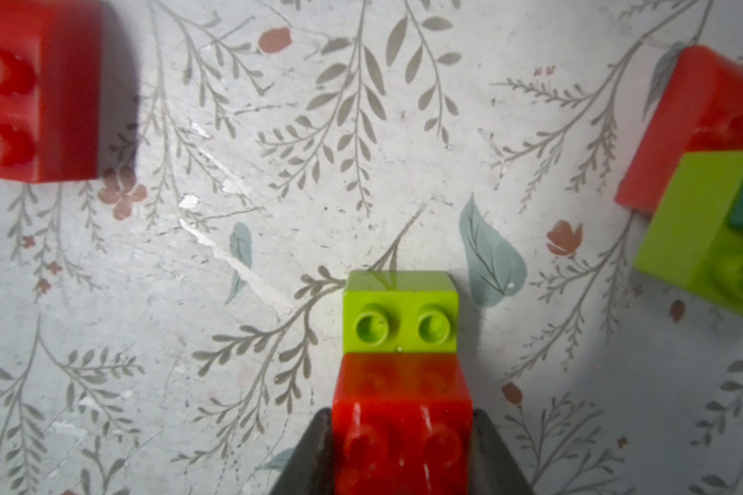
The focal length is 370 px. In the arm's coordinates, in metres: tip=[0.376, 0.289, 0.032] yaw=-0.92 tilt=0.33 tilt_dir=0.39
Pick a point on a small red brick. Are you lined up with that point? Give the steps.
Small red brick: pixel (401, 467)
Spot straight below the gripper: (407, 431)
Error right in the picture: about -0.002 m
Error up in the picture: about -0.001 m
Picture right, in the arm's axes = (cos(yaw), sin(yaw)) = (cos(-0.92), sin(-0.92)) = (0.606, -0.796)
Picture up, in the arm's axes = (-sin(yaw), cos(yaw)) = (0.796, 0.606)
Move = error right * picture right + error up * picture up = -0.002 * (0.606, -0.796) + (-0.001) * (0.796, 0.606) = (-0.002, 0.001) m
Target = tip + move = (0.376, 0.289) + (-0.002, 0.001) = (0.374, 0.290) m
Distance to move = sqrt((-0.002)^2 + 0.001^2) = 0.002 m
Lined up (within 0.02 m)? 0.002 < 0.02, so yes
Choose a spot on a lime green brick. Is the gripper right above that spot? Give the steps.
Lime green brick: pixel (401, 313)
Spot straight below the gripper: (407, 431)
Error right in the picture: about 0.000 m
Error up in the picture: about 0.026 m
Picture right, in the arm's axes = (cos(yaw), sin(yaw)) = (cos(-0.92), sin(-0.92)) = (0.606, -0.796)
Picture up, in the arm's axes = (-sin(yaw), cos(yaw)) = (0.796, 0.606)
Move = error right * picture right + error up * picture up = 0.000 * (0.606, -0.796) + 0.026 * (0.796, 0.606) = (0.021, 0.016) m
Target = tip + move = (0.376, 0.289) + (0.021, 0.016) = (0.397, 0.305) m
Distance to move = sqrt(0.021^2 + 0.016^2) = 0.026 m
Lined up (within 0.02 m)? 0.026 >= 0.02, so no
